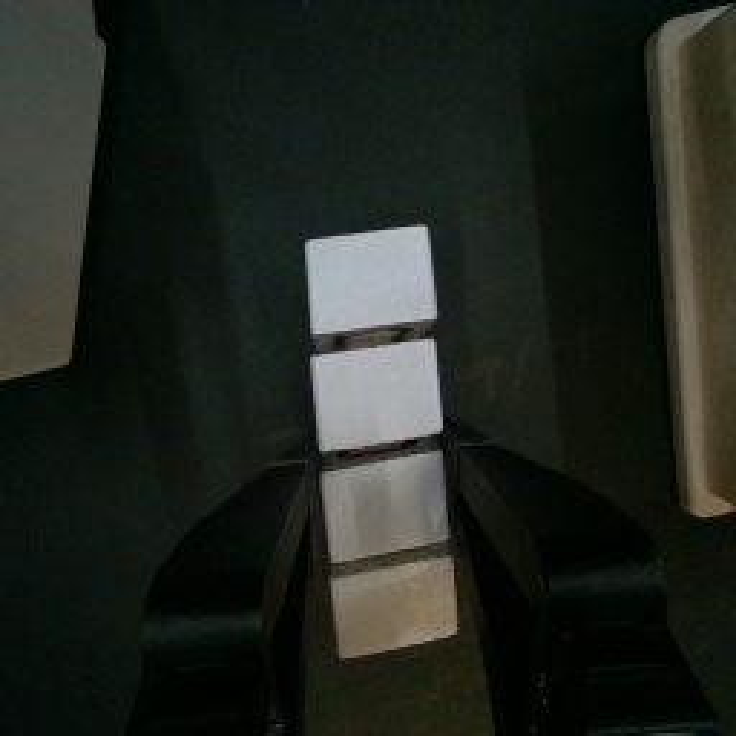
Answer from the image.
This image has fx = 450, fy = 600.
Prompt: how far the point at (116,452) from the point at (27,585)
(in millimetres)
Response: 52 millimetres

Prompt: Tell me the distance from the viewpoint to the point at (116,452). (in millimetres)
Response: 167 millimetres

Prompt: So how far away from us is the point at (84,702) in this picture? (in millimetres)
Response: 173 millimetres

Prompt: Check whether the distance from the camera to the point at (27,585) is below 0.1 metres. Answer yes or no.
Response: no

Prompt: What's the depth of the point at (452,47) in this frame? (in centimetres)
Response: 16.5 centimetres

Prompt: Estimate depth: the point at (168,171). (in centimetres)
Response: 16.1 centimetres

